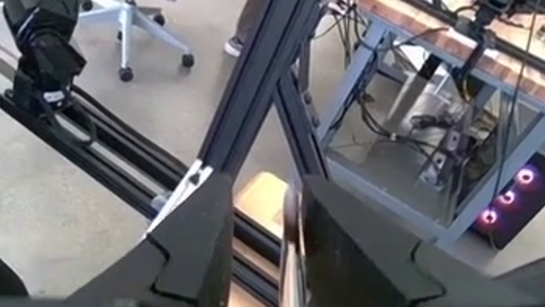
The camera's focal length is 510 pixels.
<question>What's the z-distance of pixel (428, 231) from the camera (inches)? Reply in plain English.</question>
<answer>From the viewpoint of this photo, pixel (428, 231) is 75.7in away.</answer>
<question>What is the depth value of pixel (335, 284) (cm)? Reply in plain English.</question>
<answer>The camera sees pixel (335, 284) at a depth of 8.9cm.</answer>
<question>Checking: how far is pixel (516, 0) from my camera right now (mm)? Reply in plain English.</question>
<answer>In camera coordinates, pixel (516, 0) has a depth of 1583mm.</answer>
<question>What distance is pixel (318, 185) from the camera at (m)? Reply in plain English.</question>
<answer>The camera sees pixel (318, 185) at a depth of 0.100m.</answer>
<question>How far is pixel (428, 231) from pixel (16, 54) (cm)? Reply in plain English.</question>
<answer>Pixel (16, 54) lies at a distance from pixel (428, 231) of about 179.7cm.</answer>
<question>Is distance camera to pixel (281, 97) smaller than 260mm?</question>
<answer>no</answer>
